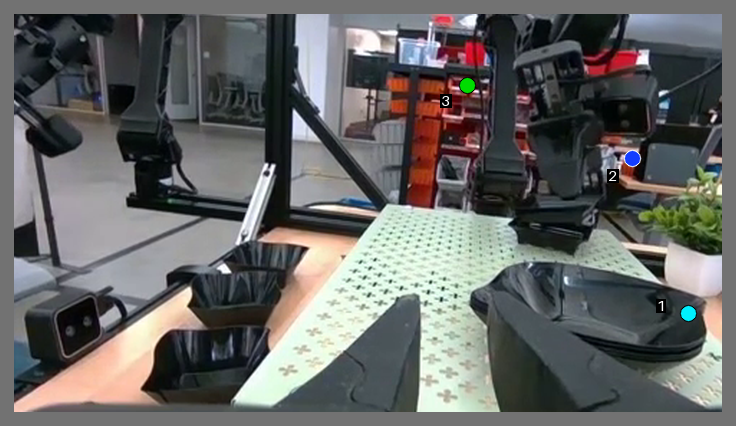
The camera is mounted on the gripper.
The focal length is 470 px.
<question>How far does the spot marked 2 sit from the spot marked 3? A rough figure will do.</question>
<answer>100 cm</answer>
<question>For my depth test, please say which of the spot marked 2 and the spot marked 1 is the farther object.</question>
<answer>the spot marked 2</answer>
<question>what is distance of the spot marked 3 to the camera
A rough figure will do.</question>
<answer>269 cm</answer>
